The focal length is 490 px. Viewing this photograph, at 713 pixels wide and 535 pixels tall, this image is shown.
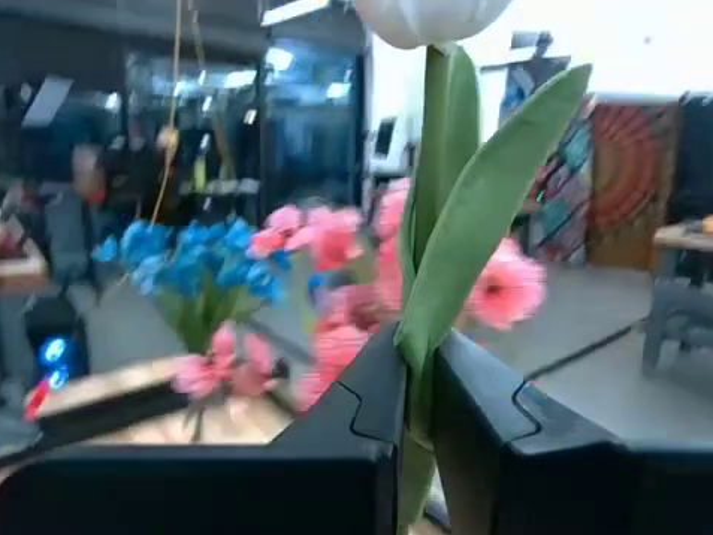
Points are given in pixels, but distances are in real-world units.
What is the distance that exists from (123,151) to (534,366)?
11.886ft

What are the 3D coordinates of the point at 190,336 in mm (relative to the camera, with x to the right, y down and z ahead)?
(-175, 73, 521)

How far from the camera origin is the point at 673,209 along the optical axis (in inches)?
167.69

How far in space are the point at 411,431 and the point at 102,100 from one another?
4641 millimetres

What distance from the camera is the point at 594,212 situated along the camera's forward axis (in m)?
4.958

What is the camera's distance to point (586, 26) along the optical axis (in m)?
4.237

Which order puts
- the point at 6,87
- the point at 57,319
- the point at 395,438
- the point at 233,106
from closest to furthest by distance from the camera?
the point at 395,438 < the point at 57,319 < the point at 6,87 < the point at 233,106

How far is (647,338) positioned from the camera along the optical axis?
273.9 centimetres

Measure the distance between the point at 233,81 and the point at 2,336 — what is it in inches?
139.88

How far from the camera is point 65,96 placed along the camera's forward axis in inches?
152.40

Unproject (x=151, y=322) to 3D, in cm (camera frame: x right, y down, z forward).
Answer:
(-135.3, 36.0, 326.6)

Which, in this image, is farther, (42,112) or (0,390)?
(42,112)

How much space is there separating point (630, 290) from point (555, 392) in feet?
7.520

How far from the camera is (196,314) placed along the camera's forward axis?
508 mm

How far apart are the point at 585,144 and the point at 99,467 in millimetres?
5523

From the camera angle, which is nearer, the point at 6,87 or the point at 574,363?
the point at 574,363

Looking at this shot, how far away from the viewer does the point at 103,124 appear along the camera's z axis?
4029 millimetres

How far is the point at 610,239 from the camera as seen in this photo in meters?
4.872

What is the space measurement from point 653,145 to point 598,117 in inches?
24.17

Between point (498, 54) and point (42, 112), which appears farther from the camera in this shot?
point (498, 54)

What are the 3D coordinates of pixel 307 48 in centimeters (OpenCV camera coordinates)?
(-48.0, -214.9, 474.5)

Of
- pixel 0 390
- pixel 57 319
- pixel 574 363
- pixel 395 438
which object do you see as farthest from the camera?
pixel 574 363

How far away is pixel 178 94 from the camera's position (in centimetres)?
425.5
